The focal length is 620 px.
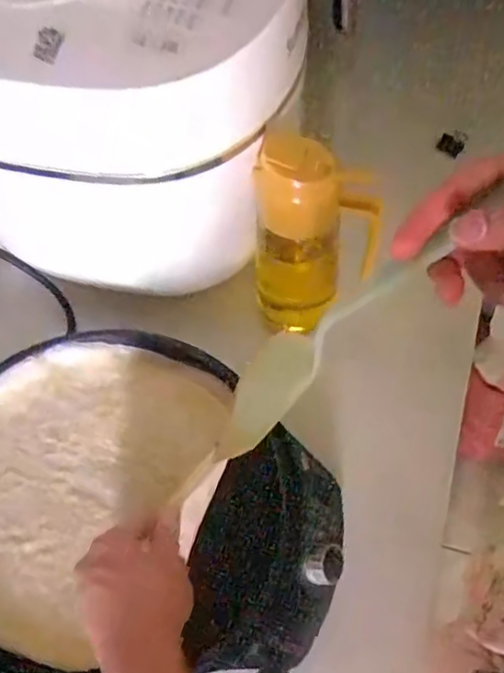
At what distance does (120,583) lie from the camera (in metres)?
0.348

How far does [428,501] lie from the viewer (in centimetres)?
65.0

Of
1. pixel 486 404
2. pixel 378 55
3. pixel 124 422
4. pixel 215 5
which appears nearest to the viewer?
pixel 215 5

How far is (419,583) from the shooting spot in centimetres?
65.7

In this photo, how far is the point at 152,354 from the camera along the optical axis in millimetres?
523

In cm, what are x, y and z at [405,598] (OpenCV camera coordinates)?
(17.2, 29.5, 65.6)

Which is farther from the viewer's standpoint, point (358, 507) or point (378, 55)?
point (378, 55)

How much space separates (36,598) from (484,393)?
1.476 feet

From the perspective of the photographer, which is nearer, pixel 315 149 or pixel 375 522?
pixel 315 149

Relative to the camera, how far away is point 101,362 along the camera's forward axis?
20.56 inches

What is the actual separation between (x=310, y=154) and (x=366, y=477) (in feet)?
1.118

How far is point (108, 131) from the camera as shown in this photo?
1.418ft

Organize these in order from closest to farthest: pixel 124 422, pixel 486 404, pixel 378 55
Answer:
pixel 124 422 < pixel 486 404 < pixel 378 55

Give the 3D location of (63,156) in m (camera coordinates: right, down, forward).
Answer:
(-0.126, -0.115, 0.447)

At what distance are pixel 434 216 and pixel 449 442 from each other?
37.3 centimetres

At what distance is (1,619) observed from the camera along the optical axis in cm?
42.0

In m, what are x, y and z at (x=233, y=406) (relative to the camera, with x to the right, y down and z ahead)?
(-0.015, 0.060, 0.500)

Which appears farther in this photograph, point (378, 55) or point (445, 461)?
point (378, 55)

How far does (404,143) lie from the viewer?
3.011 feet

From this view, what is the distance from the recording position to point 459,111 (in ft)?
3.024

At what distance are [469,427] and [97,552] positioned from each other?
1.378 ft

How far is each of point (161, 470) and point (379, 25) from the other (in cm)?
57.8

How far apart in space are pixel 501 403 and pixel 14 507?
1.518 feet
